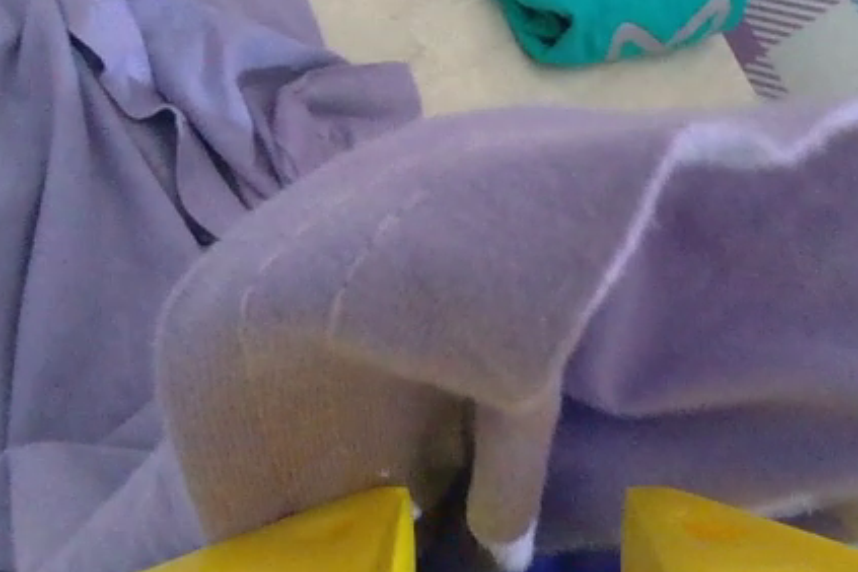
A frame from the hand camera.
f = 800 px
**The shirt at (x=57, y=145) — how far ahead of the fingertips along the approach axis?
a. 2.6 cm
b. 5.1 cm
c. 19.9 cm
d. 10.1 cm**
c.

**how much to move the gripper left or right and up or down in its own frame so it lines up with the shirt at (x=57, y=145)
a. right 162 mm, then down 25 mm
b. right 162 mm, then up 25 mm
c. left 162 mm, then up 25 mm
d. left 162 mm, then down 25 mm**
d.

